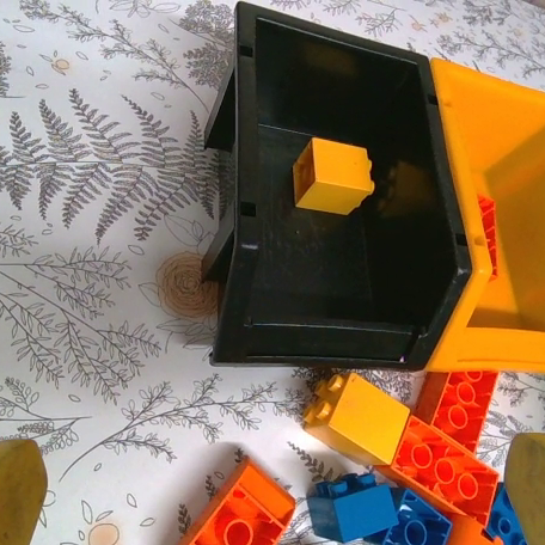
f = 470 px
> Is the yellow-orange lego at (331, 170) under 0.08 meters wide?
yes
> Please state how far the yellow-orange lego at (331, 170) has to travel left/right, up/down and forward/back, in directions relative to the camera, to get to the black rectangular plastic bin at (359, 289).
0.019 meters to the right, 0.072 meters down, 0.014 meters forward
